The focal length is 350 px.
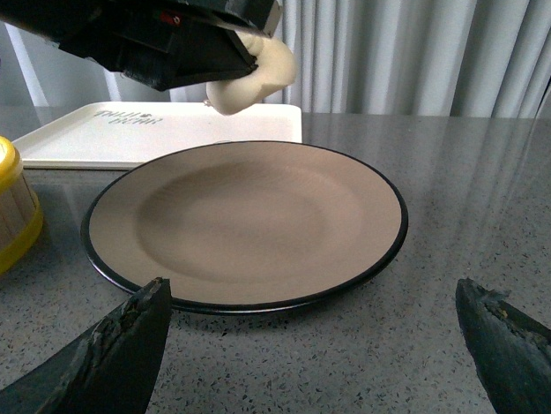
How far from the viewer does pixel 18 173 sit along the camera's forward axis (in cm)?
28.3

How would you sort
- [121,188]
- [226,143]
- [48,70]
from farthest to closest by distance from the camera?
[48,70] → [226,143] → [121,188]

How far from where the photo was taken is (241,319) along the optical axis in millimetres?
221

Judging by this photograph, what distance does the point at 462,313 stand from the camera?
9.6cm

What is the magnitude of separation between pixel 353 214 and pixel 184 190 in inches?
5.81

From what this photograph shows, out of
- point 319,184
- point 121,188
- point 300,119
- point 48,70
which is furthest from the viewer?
point 48,70

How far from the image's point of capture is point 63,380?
6.2 centimetres

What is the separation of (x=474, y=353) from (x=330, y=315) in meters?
0.140

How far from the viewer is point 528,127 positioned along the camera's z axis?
576mm

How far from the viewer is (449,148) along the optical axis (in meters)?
0.496

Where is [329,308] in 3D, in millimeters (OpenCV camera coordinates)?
(35, 66, 229)

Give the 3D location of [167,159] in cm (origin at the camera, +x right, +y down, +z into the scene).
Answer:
(-9.8, -4.3, 31.9)

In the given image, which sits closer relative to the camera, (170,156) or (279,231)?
(279,231)

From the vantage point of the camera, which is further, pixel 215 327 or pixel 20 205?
pixel 20 205

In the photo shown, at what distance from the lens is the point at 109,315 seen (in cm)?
8.0

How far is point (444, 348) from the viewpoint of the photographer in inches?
7.98

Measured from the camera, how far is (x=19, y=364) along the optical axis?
0.197 meters

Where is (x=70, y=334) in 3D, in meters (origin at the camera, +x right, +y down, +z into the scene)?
(-0.126, 0.079, 0.214)

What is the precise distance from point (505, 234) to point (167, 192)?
298mm

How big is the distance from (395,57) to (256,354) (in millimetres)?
563

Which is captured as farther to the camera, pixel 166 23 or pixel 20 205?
pixel 20 205

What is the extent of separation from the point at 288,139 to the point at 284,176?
0.606 feet
